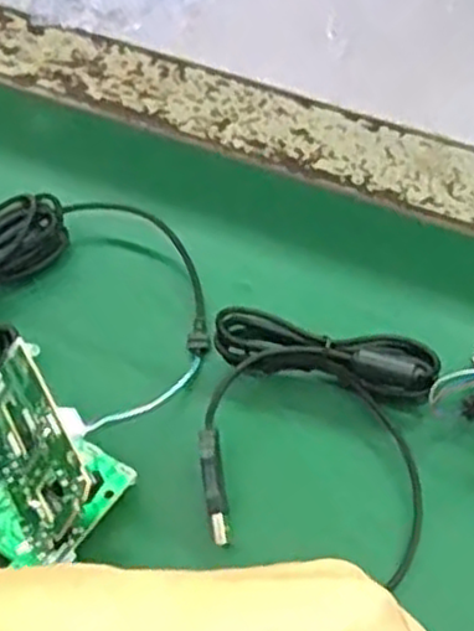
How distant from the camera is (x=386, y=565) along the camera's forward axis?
33.9 centimetres

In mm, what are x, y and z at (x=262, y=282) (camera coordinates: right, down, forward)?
(13, -16, 414)

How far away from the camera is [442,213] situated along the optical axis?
0.423 metres

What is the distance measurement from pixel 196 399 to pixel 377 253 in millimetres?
115

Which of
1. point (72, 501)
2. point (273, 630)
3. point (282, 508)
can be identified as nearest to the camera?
point (273, 630)

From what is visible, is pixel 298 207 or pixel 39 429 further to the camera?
pixel 298 207

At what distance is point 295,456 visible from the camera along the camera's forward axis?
36.9 cm

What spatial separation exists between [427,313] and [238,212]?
0.355ft

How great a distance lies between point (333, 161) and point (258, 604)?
9.96 inches

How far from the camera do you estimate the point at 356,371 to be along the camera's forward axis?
361 millimetres

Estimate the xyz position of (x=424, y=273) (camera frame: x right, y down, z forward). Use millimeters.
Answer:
(92, -20, 409)

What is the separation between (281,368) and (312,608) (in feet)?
0.448

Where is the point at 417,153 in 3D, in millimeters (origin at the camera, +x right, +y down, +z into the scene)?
(95, -85, 443)

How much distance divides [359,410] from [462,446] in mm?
48

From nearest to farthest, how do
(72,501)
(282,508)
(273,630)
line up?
1. (273,630)
2. (72,501)
3. (282,508)

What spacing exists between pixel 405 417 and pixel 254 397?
68 millimetres

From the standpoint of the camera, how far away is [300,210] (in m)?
0.433

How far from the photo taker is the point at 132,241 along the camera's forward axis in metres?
0.433

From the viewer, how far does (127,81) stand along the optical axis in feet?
1.595

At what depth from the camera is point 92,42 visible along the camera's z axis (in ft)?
1.651

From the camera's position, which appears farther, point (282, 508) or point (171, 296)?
point (171, 296)

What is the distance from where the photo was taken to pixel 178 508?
1.217 feet
